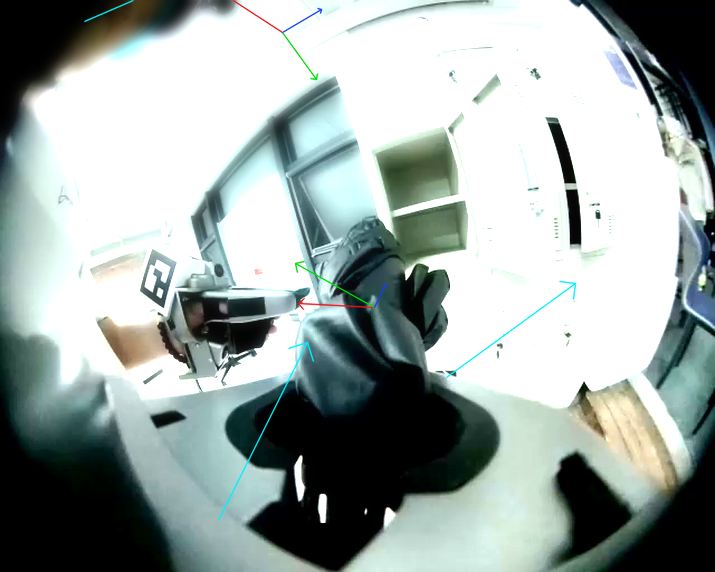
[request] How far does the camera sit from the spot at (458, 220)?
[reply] approx. 0.71 meters
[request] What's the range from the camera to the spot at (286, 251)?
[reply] approx. 1.75 meters
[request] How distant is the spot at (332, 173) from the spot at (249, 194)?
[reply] approx. 1.24 meters
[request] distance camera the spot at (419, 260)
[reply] approx. 0.67 meters
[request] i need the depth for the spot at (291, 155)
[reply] approx. 1.43 meters
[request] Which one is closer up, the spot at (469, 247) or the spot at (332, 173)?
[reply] the spot at (469, 247)
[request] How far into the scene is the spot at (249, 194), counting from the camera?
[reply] approx. 1.78 meters
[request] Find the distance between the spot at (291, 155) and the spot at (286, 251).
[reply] approx. 1.03 meters
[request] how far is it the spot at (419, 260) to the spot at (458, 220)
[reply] approx. 0.31 meters
